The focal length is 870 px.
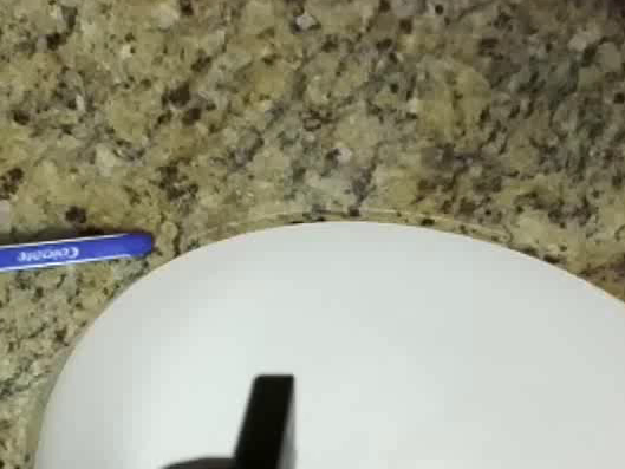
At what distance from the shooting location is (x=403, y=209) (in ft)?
1.232

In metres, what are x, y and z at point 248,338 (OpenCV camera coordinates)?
(-0.029, 0.048, 0.397)

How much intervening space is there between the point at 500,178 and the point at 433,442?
12.5 cm

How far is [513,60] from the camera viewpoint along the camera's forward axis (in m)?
0.360

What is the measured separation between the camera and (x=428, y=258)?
0.379 m

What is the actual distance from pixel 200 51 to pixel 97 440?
184mm

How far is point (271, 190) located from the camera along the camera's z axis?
383 mm

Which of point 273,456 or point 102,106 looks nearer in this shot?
point 273,456

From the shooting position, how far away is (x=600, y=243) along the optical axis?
364 mm

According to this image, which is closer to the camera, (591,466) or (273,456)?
(273,456)

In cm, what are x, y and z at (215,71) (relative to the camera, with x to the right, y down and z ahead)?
(-4.0, -6.9, 38.0)

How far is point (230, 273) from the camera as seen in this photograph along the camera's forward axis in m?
0.391

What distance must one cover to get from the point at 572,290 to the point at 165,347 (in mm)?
185

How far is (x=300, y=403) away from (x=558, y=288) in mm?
129

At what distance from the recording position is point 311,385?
0.397 metres

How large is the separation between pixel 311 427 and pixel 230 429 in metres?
0.038

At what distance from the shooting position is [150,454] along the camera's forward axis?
408mm

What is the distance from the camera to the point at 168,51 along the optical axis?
1.256ft

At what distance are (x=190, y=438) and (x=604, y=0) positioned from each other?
26.4 cm

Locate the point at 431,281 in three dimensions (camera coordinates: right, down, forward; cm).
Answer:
(5.3, 2.1, 38.1)
